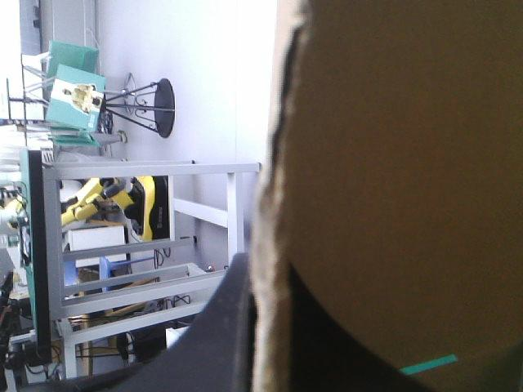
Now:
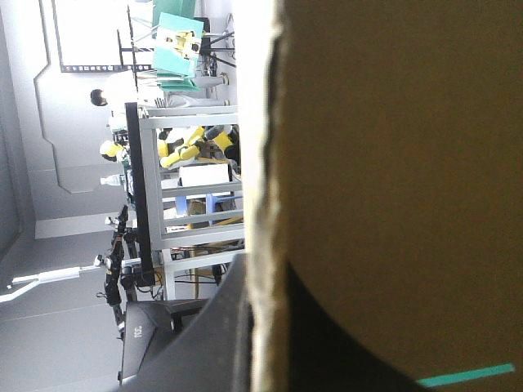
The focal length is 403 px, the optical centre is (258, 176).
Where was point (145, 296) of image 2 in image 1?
[38, 378]
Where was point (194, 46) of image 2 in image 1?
[95, 100]
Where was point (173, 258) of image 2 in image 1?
[73, 329]
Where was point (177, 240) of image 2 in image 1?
[79, 307]
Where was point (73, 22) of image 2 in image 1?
out of view
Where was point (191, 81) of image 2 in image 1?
[90, 135]
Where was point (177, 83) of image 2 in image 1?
[73, 138]
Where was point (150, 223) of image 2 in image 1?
[50, 287]
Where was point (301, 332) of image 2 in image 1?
on the gripper
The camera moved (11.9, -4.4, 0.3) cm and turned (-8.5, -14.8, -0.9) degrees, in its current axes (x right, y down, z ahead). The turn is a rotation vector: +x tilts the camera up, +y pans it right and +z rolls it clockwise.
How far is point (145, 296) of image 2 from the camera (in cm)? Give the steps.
In image 1: (38, 378)
Lens distortion: small
With the camera's turn undone = (38, 378) rotated by (8.5, 14.8, 0.9) degrees = (165, 291)
Shift in x = 165 − 145 = 20 px
Pixels from centre = 165 − 258 = -93 px
Depth = (focal length × move right − pixels from centre × move ahead) / shift = (403 × 11.9 − (-93) × 0.3) / 20 = (4795.7 − (-27.9)) / 20 = 4823.6 / 20 = 241.2 cm
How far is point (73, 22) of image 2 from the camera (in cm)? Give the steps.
In image 1: out of view, so can't triangulate
Estimated depth ≈ 623.4 cm
